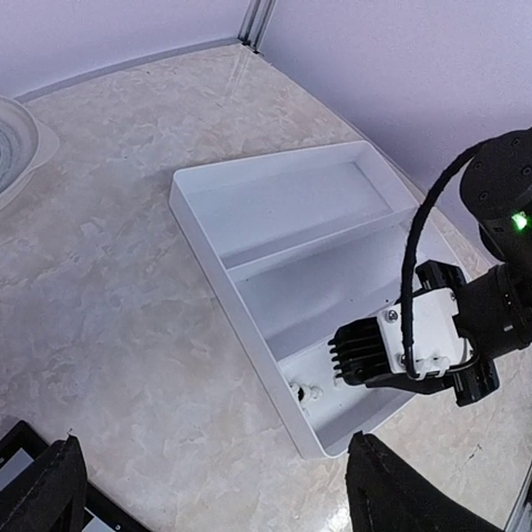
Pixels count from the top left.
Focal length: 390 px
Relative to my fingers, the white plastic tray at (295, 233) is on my right.
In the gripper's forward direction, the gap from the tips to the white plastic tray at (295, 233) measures 0.293 m.
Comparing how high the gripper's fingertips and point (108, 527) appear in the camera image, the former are higher.
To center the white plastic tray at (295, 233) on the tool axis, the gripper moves 0.085 m to the right and 0.050 m down.
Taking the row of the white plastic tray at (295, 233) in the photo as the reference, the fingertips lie below it.
